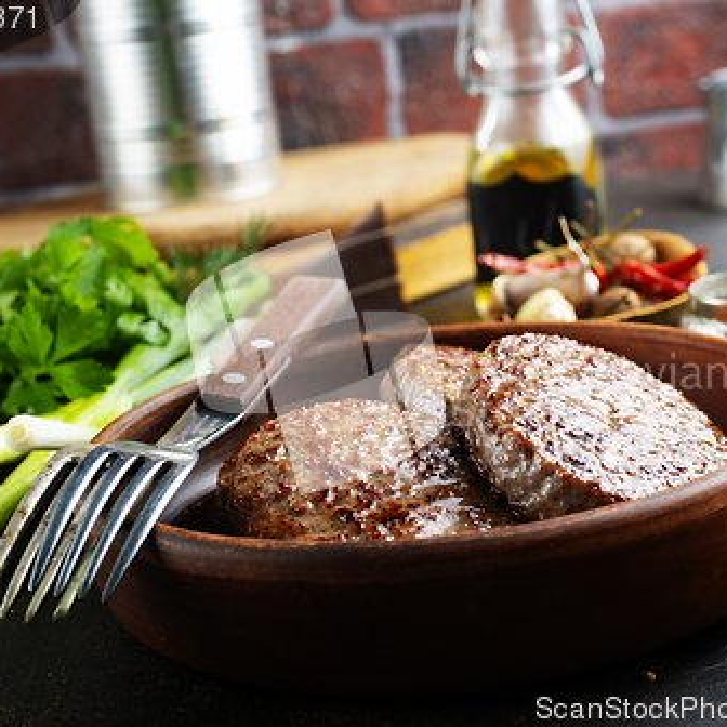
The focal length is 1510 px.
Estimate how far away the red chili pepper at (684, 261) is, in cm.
57.5
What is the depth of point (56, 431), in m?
0.42
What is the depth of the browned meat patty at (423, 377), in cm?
42.3
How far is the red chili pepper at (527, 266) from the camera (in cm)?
59.5
